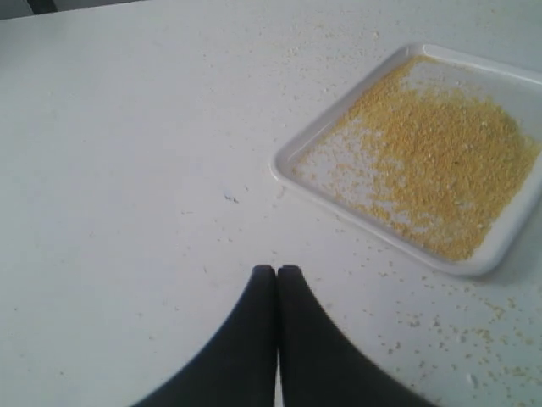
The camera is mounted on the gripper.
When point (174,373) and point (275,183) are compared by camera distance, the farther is point (275,183).
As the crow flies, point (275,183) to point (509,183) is 183 millimeters.
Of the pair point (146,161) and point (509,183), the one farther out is point (146,161).
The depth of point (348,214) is 318 millimeters.
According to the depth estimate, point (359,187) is 341 millimeters from the camera.
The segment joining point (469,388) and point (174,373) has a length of 169 millimeters.
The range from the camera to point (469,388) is 231 millimeters.
